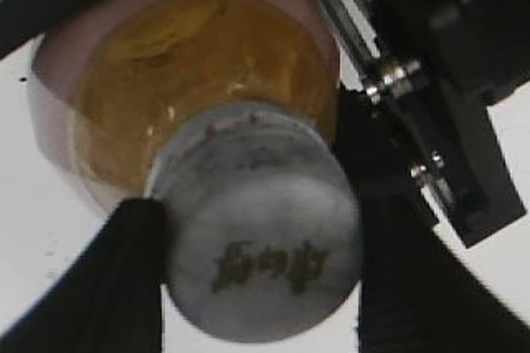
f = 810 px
how far the cap at x=256, y=238 from gripper fingers
Use cm.

~1.4 centimetres

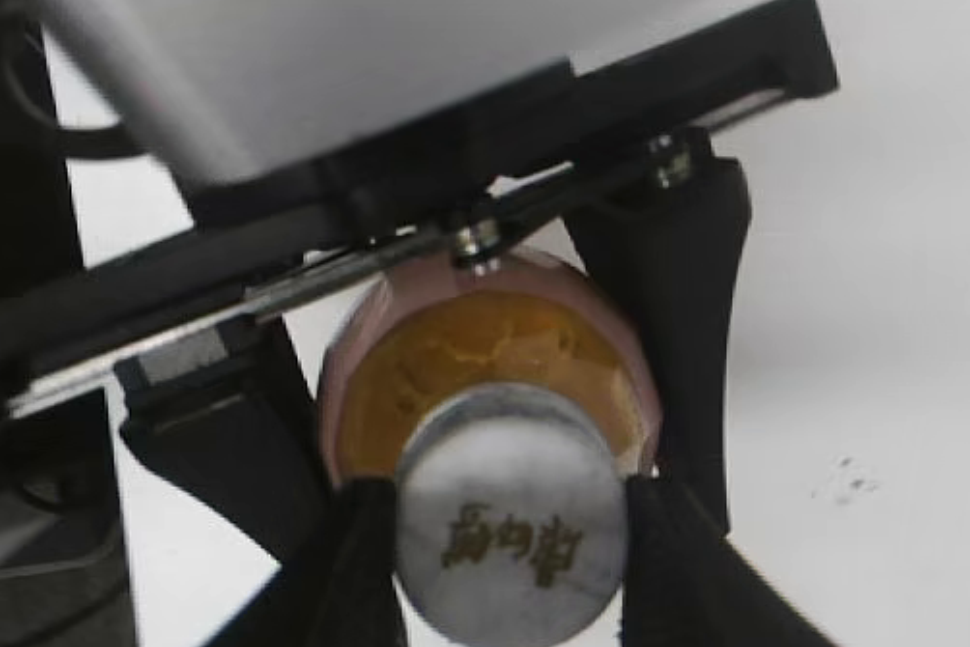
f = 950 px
how far the cap at x=513, y=541 from gripper fingers
Use cm.

~1.3 centimetres

